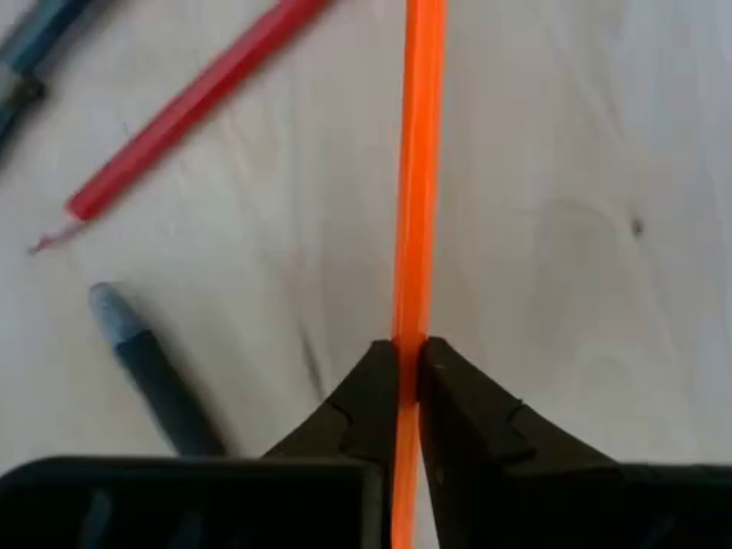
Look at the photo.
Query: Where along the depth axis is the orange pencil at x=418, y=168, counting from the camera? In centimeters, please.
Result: About 10.3 cm
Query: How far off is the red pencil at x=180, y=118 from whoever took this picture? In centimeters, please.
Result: About 12.0 cm
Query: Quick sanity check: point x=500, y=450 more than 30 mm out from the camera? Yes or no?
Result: Yes
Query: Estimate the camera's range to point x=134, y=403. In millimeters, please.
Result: About 134 mm
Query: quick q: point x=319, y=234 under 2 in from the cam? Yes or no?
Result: No
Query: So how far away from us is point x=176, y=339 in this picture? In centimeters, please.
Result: About 13.0 cm
